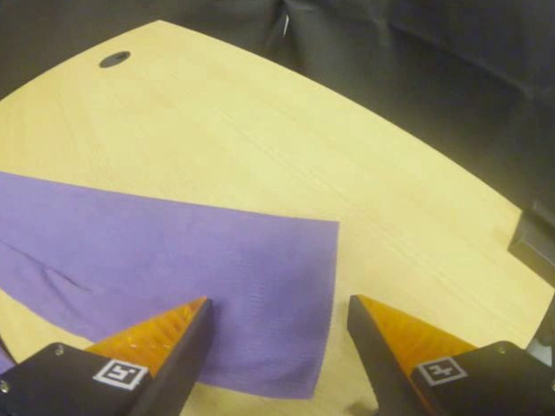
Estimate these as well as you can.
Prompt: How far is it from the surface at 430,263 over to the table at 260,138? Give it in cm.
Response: 15.4 cm

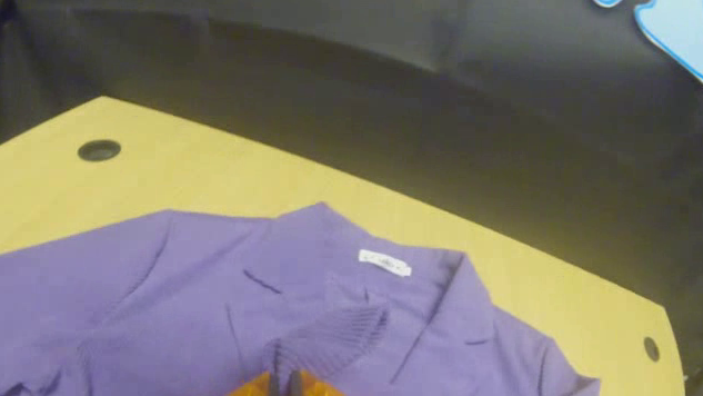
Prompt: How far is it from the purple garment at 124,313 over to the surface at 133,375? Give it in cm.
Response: 5.3 cm

